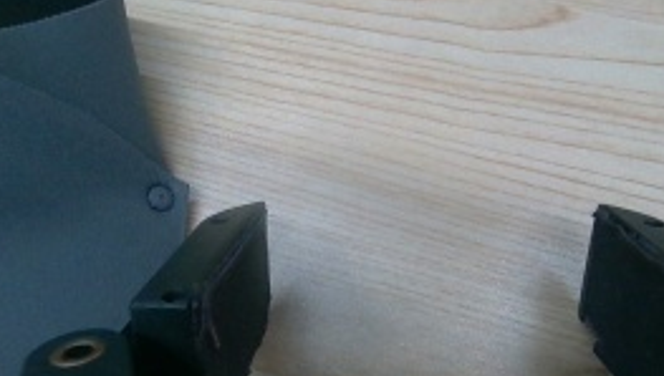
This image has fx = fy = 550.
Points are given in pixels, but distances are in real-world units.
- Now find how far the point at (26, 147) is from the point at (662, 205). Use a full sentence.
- In the real scene, the point at (662, 205) and the point at (26, 147) are separated by 4.9 inches, point to point.
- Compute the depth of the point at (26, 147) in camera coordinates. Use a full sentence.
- The z-distance from the camera to the point at (26, 147) is 3.8 inches.
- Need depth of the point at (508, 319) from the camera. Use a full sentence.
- The z-distance from the camera to the point at (508, 319) is 4.1 inches.
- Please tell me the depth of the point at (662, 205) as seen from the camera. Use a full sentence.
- The point at (662, 205) appears at a camera distance of 4.5 inches.
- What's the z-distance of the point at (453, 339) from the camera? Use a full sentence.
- The point at (453, 339) lies at roughly 4.0 inches from the camera.
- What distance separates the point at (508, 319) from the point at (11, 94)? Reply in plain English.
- Straight-line distance, the point at (508, 319) to the point at (11, 94): 3.8 inches.
